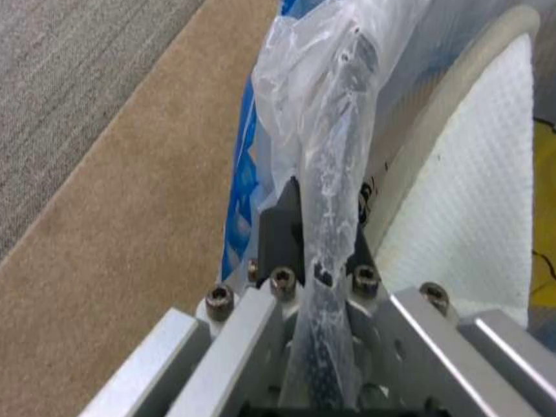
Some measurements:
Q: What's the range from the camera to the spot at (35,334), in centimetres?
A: 36.3
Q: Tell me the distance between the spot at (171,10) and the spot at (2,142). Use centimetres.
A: 31.9
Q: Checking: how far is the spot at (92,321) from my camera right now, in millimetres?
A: 374
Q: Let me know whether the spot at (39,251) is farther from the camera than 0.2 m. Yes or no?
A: Yes.
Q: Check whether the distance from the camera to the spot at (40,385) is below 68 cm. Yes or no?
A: Yes.
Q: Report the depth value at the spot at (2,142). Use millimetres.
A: 455
